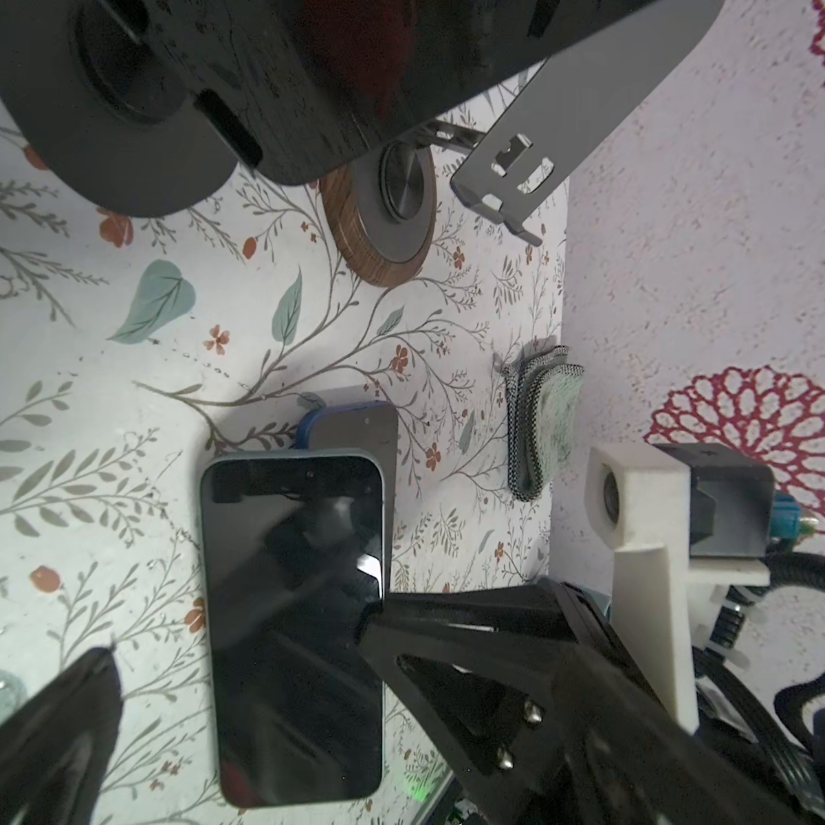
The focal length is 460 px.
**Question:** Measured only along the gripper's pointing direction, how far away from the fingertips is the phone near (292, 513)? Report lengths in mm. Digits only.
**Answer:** 81

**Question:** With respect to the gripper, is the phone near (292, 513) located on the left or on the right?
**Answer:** left

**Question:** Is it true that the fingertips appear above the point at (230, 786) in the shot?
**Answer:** yes

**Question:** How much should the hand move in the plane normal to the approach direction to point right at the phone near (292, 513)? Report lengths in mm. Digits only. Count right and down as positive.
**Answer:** (-22, 28)

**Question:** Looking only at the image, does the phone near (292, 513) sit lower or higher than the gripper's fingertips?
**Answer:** higher

